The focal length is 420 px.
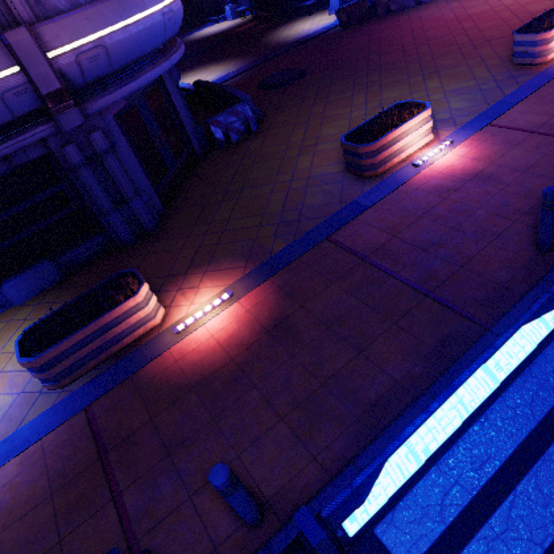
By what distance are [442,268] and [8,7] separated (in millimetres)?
8675

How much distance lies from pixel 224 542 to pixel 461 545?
7.97 ft

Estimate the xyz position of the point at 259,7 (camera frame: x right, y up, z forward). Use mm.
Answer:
(-1321, 20787, 31300)

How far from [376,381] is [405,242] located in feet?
9.39

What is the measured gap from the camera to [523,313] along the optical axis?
5.61 meters

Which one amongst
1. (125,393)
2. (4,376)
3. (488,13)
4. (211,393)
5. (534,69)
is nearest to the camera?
(211,393)

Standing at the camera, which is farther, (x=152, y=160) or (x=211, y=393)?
(x=152, y=160)

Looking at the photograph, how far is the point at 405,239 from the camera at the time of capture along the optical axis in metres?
7.43

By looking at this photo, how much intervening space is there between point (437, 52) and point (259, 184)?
28.6 ft

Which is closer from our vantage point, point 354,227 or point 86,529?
point 86,529

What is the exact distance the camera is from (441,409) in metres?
5.07

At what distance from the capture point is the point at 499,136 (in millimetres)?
8948

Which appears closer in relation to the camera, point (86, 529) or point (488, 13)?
point (86, 529)

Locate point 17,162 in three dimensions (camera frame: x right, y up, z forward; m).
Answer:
(-5.24, 2.35, 8.65)

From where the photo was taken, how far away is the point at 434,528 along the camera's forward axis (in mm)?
4392

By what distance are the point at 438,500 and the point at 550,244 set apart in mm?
4020

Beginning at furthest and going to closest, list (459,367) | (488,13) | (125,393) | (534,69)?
(488,13), (534,69), (125,393), (459,367)

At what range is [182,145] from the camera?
12.4 m

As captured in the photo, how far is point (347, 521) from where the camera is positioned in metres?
4.56

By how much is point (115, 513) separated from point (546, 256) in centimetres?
685

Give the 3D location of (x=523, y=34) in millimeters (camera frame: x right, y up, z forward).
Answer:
(6591, 6493, 10669)

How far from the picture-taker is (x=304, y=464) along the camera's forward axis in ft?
16.7

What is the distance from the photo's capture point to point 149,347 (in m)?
7.37
